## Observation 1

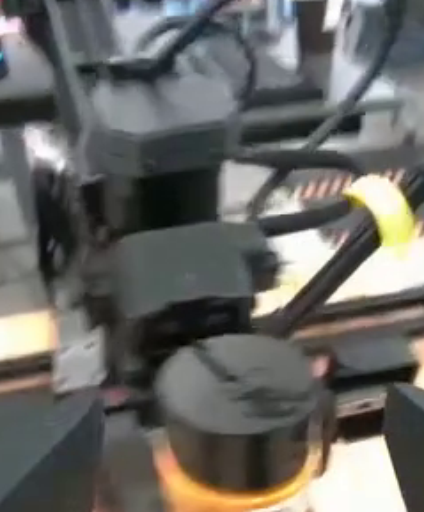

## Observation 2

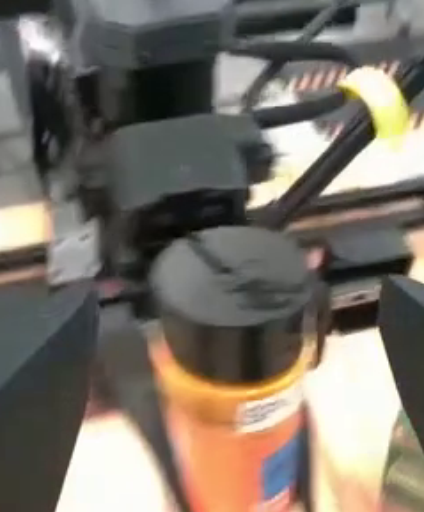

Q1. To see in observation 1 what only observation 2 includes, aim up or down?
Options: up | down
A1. down

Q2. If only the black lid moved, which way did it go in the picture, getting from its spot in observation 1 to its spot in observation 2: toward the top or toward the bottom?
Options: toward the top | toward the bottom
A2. toward the top

